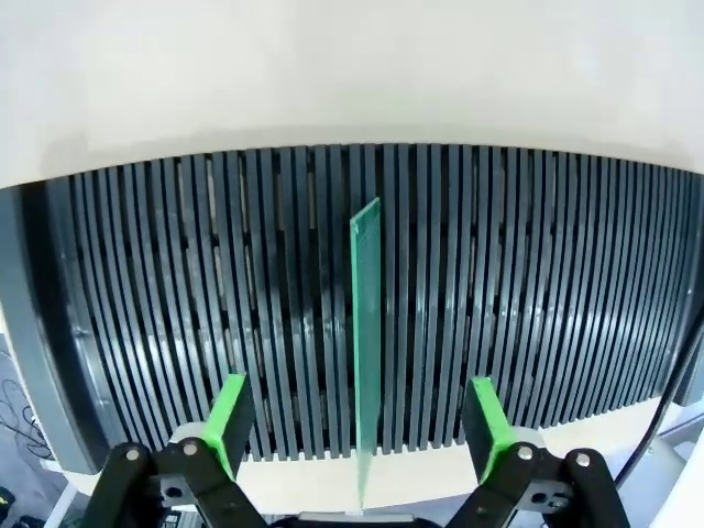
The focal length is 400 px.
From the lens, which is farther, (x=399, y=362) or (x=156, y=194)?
(x=399, y=362)

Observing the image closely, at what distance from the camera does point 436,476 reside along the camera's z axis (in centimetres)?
25.8

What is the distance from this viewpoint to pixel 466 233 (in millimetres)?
192

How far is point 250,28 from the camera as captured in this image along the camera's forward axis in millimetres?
171

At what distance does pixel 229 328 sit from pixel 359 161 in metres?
0.107

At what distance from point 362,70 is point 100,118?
0.476 ft

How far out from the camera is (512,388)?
22.3cm

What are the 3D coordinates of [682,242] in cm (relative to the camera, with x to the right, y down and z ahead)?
(22.7, -2.2, 20.9)

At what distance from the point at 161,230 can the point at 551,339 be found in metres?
0.225

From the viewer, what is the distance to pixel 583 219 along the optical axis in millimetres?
196

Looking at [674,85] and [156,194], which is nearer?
[156,194]

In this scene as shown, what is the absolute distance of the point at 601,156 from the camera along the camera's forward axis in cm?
18.8

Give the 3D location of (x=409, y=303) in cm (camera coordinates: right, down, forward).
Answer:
(2.8, 1.5, 20.4)

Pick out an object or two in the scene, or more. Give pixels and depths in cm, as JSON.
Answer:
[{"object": "long rack", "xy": [165, 307], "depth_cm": 19.0}]

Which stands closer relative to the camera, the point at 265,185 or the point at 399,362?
the point at 265,185

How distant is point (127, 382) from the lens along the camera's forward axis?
19.7 cm

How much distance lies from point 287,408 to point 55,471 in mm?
1974

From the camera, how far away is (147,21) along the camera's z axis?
16.3 cm
